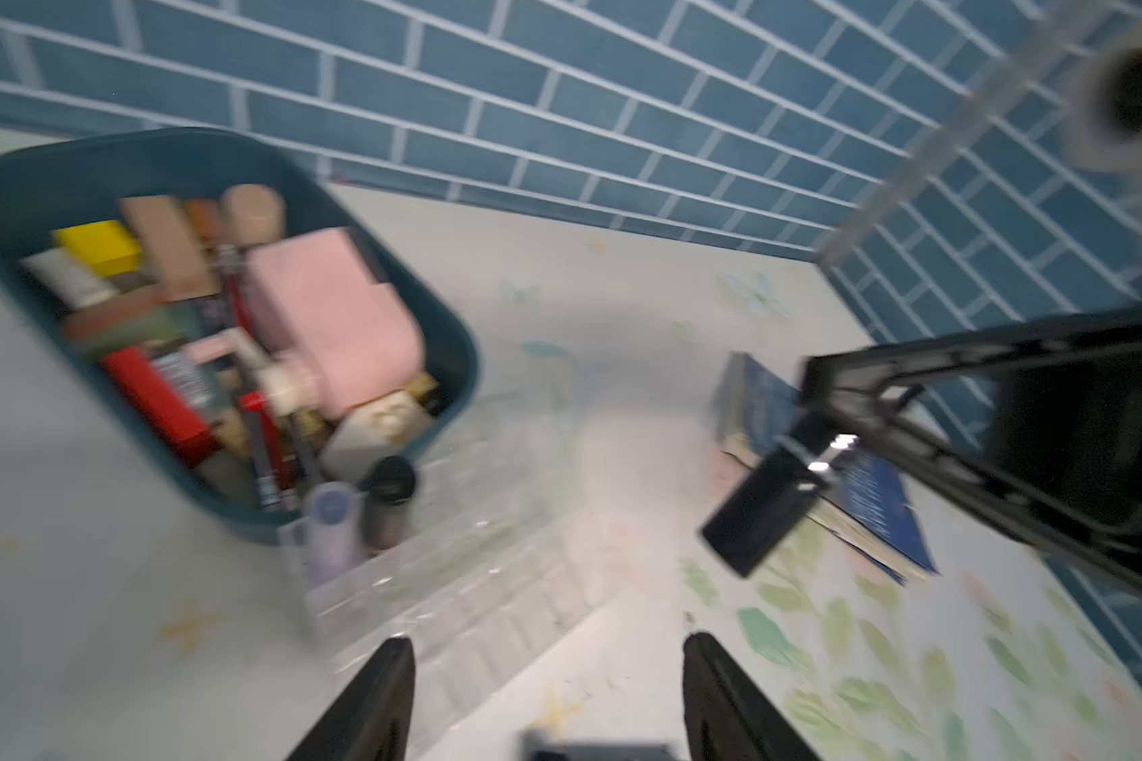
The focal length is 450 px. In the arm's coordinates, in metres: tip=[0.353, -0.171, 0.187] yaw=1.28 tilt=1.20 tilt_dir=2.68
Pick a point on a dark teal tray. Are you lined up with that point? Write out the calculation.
Dark teal tray: pixel (41, 190)
Going straight down, the gripper lands at: (398, 726)
Offset right in the picture ≈ -0.244 m
Offset up in the picture ≈ 0.214 m
Picture right, in the arm's axes = (cos(yaw), sin(yaw)) = (cos(1.28), sin(1.28)) = (0.287, 0.958)
Picture up, in the arm's axes = (-sin(yaw), cos(yaw)) = (-0.958, 0.287)
Move = offset right × picture right + offset up × picture up = -0.244 × (0.287, 0.958) + 0.214 × (-0.958, 0.287) = (-0.275, -0.172) m
New position = tip + move = (0.353, -0.171) + (-0.275, -0.172) = (0.078, -0.343) m
Distance to move = √((-0.275)² + (-0.172)²) = 0.324 m
Lined up (within 0.02 m)? 0.324 ≥ 0.02, so no
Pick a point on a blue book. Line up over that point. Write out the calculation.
Blue book: pixel (862, 511)
Going straight down, the gripper lands at: (398, 726)
Offset right in the picture ≈ 0.373 m
Offset up in the picture ≈ 0.156 m
Picture right, in the arm's axes = (cos(yaw), sin(yaw)) = (cos(1.28), sin(1.28)) = (0.287, 0.958)
Picture up, in the arm's axes = (-sin(yaw), cos(yaw)) = (-0.958, 0.287)
Move = offset right × picture right + offset up × picture up = 0.373 × (0.287, 0.958) + 0.156 × (-0.958, 0.287) = (-0.042, 0.402) m
New position = tip + move = (0.353, -0.171) + (-0.042, 0.402) = (0.311, 0.231) m
Distance to move = √((-0.042)² + 0.402²) = 0.404 m
Lined up before the move (within 0.02 m)? 0.404 ≥ 0.02, so no
